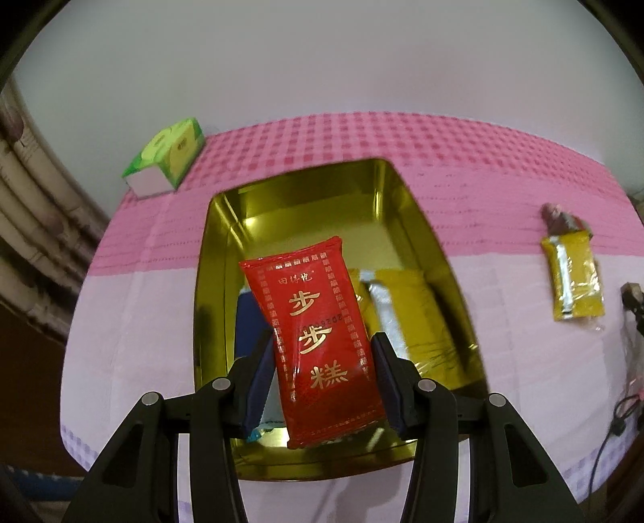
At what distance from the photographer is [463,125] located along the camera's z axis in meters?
0.319

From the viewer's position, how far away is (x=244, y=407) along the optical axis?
70 millimetres

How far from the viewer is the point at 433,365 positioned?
0.443 ft

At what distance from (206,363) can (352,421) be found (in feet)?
0.344

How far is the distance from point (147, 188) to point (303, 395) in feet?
1.253

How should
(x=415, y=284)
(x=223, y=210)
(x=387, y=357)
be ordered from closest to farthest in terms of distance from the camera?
(x=387, y=357) < (x=415, y=284) < (x=223, y=210)

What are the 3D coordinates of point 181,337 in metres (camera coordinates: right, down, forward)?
(-0.133, 0.062, 0.199)

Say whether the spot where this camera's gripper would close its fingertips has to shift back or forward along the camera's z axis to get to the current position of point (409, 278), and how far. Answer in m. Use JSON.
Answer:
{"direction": "forward", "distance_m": 0.050}

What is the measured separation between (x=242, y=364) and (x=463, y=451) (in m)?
0.172

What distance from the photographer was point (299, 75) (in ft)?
0.991

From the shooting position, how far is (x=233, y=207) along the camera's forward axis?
0.230m

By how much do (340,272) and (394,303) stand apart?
5.0cm

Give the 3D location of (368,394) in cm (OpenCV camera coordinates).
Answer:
(2.1, 5.7, 10.4)

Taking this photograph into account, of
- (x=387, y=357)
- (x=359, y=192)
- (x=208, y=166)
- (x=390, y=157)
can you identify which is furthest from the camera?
(x=208, y=166)

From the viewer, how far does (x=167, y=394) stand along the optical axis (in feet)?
0.567

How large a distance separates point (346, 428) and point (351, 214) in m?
0.192

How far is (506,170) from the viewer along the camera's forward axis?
0.846 ft

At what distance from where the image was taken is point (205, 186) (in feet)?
0.993

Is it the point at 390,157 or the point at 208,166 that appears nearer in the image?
the point at 390,157

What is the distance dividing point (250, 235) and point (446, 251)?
19.3 cm

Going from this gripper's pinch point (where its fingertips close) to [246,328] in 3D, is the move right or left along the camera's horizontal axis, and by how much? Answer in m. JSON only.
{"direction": "left", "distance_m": 0.053}

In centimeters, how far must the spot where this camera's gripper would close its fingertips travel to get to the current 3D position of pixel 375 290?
5.2

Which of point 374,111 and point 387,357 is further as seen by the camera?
point 374,111

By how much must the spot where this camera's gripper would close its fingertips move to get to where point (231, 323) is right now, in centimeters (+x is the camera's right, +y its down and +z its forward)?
(-7.7, 0.9, 6.5)

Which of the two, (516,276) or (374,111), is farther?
(374,111)

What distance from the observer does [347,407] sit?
0.103 metres

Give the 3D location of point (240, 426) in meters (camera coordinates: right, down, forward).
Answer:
(-0.026, 0.048, 0.063)
